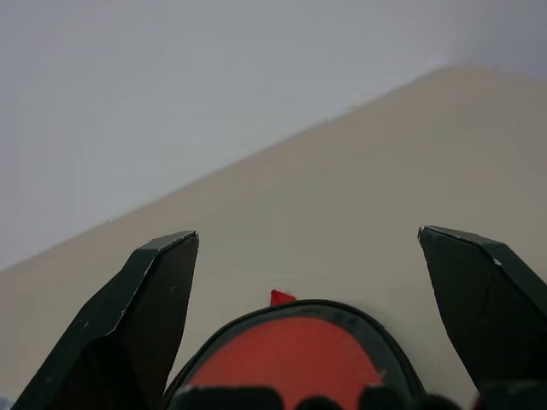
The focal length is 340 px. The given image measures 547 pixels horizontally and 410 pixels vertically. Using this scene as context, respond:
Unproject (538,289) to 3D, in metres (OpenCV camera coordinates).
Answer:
(0.051, 0.016, 0.063)

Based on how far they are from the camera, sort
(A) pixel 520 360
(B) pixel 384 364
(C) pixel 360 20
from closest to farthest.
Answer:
(A) pixel 520 360
(B) pixel 384 364
(C) pixel 360 20

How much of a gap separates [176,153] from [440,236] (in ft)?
1.935

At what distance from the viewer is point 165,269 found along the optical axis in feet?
0.247

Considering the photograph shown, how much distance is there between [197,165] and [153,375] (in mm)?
596

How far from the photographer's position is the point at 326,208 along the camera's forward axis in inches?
13.96

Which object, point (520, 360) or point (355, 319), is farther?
point (355, 319)

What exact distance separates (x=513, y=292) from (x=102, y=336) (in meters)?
0.075

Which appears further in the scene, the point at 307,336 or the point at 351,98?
the point at 351,98

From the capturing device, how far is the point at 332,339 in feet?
0.662

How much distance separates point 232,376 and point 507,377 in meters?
0.181

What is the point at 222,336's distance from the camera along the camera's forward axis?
250mm

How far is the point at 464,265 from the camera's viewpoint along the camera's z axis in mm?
79

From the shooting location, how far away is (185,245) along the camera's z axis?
0.091m

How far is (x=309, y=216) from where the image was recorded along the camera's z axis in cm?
35.8

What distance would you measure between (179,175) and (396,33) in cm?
45.9

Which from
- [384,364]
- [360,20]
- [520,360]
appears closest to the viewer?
[520,360]

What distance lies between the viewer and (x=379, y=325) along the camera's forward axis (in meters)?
0.199

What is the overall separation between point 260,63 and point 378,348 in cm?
50.5

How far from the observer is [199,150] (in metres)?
0.630

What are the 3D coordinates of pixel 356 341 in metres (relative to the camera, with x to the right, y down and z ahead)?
(0.051, 0.079, 0.194)

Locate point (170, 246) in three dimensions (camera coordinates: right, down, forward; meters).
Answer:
(-0.024, 0.010, 0.081)

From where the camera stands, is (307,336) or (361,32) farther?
(361,32)
